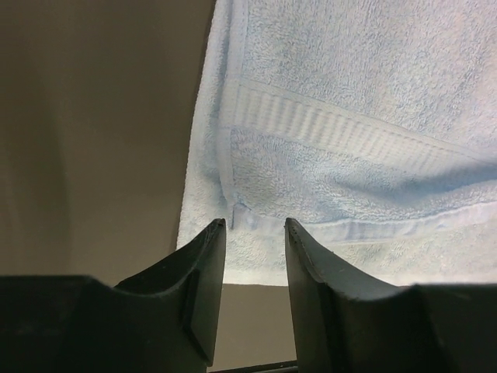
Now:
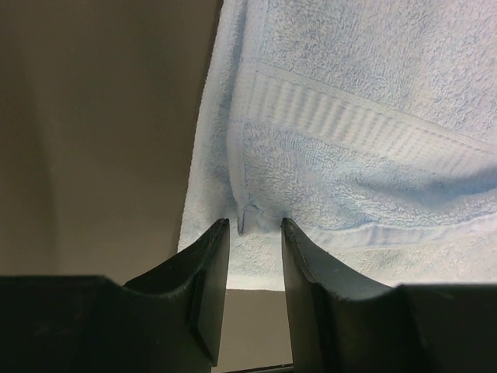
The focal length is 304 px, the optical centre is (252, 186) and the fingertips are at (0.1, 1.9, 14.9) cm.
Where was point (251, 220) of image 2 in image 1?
[240, 217]
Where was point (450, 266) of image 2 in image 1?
[432, 260]
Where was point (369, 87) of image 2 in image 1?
[337, 96]
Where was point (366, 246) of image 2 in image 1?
[345, 240]
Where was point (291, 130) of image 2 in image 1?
[273, 134]
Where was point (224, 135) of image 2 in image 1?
[215, 141]
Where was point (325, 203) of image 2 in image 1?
[305, 199]
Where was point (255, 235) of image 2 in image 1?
[247, 232]
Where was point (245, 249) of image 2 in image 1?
[237, 245]
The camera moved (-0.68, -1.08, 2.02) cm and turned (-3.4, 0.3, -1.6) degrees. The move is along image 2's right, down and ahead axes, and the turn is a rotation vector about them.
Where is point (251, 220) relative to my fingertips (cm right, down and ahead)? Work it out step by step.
Same point in image 1: (240, 217)
Lens distortion: small
With the camera's turn undone = (240, 217) rotated by (3.4, -0.3, 1.6) degrees = (238, 199)
Shift in y = 199 - 220 = -21 px
Pixels from centre = 199 - 186 = 13 px
Depth = (focal length * move down - pixels from centre * move ahead) / shift = (304 * (-1.08) - 13 * 2.02) / (-21) = (-328.32 - 26.26) / (-21) = -354.58 / (-21) = 16.9 cm
Right of the camera = (x - centre x) * depth / focal length = (251 - 252) * 16.9 / 304 = -0.1 cm
Down from the camera = (y - centre y) * depth / focal length = (220 - 186) * 16.9 / 304 = 1.9 cm
Offset = (right, down, depth) - fingertips = (-0.1, 1.9, 16.9) - (0.1, 1.9, 14.9) = (-0.2, 0.0, 2.0) cm
Would the fingertips close on that exact spot? maybe
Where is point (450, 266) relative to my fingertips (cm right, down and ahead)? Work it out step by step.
Same point in image 1: (432, 260)
Lens distortion: small
With the camera's turn undone = (432, 260) rotated by (3.4, -0.3, 1.6) degrees = (426, 246)
Shift in x = 426 - 450 = -24 px
Pixels from centre = 426 - 252 = 174 px
Depth = (focal length * move right - pixels from centre * move ahead) / shift = (304 * (-0.68) - 174 * 2.02) / (-24) = (-206.72 - 351.48) / (-24) = -558.2 / (-24) = 23.3 cm
Right of the camera: about 15.4 cm
Down from the camera: about 6.1 cm
Offset = (right, down, depth) - fingertips = (15.4, 6.1, 23.3) - (0.1, 1.9, 14.9) = (15.3, 4.2, 8.4) cm
Would the fingertips close on that exact spot? no
